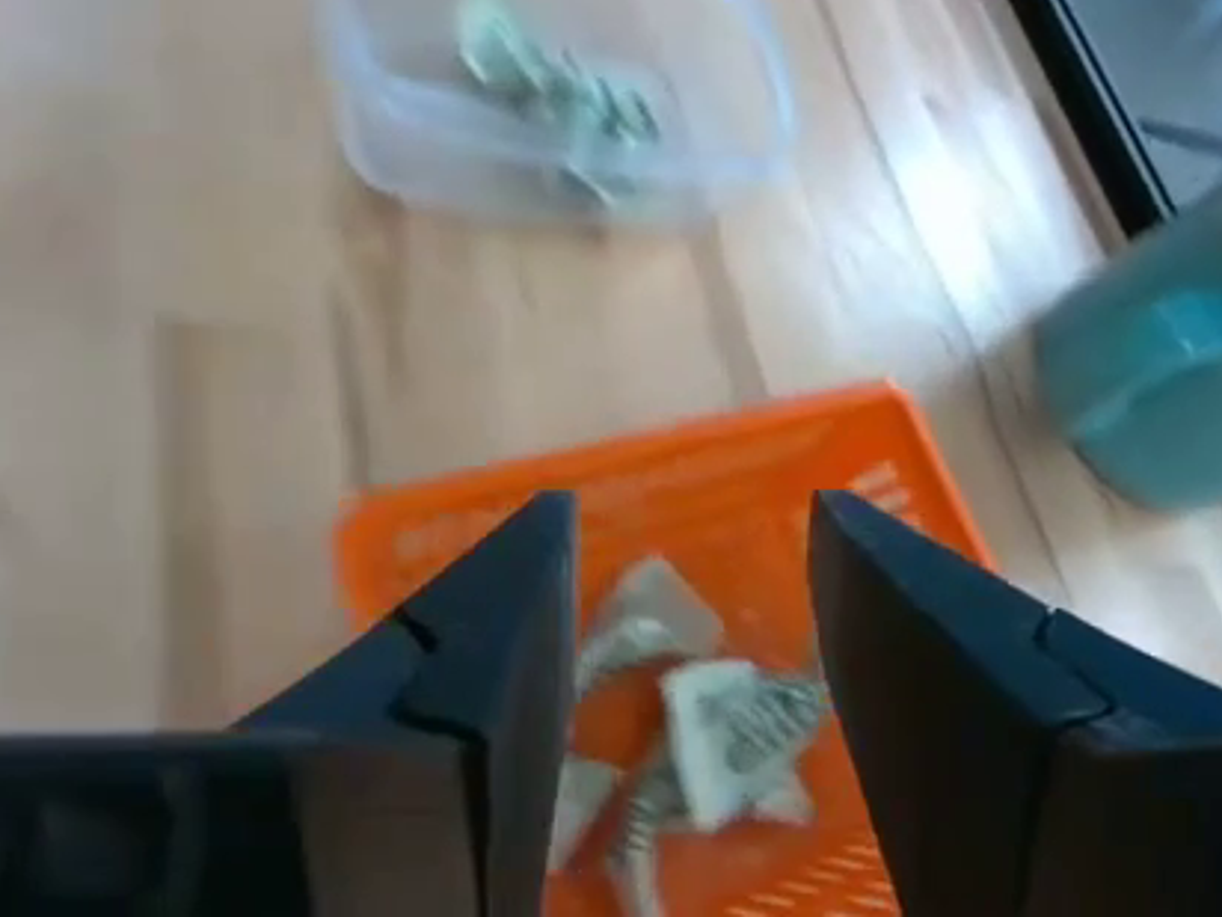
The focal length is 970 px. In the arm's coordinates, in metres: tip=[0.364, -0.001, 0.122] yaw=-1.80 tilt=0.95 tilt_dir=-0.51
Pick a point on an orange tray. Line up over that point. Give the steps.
Orange tray: pixel (689, 517)
Where the gripper would land: (451, 752)
Gap right in the picture: about 0.057 m
Gap up in the picture: about 0.061 m
Picture right, in the arm's axes = (cos(yaw), sin(yaw)) = (cos(-1.80), sin(-1.80)) = (-0.227, -0.974)
Picture up, in the arm's axes = (-sin(yaw), cos(yaw)) = (0.974, -0.227)
Move = gap right * picture right + gap up * picture up = 0.057 * (-0.227, -0.974) + 0.061 * (0.974, -0.227) = (0.046, -0.069) m
Goal = tip + move = (0.364, -0.001) + (0.046, -0.069) = (0.410, -0.070) m
Length of the move = sqrt(0.046^2 + (-0.069)^2) = 0.083 m
Already lined up (within 0.02 m)? 0.083 >= 0.02, so no
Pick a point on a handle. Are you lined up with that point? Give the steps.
Handle: pixel (1208, 327)
Where the gripper would land: (451, 752)
Gap right in the picture: about 0.204 m
Gap up in the picture: about 0.123 m
Picture right, in the arm's axes = (cos(yaw), sin(yaw)) = (cos(-1.80), sin(-1.80)) = (-0.227, -0.974)
Picture up, in the arm's axes = (-sin(yaw), cos(yaw)) = (0.974, -0.227)
Move = gap right * picture right + gap up * picture up = 0.204 * (-0.227, -0.974) + 0.123 * (0.974, -0.227) = (0.073, -0.227) m
Goal = tip + move = (0.364, -0.001) + (0.073, -0.227) = (0.437, -0.228) m
Length of the move = sqrt(0.073^2 + (-0.227)^2) = 0.238 m
Lined up (within 0.02 m)? 0.238 >= 0.02, so no
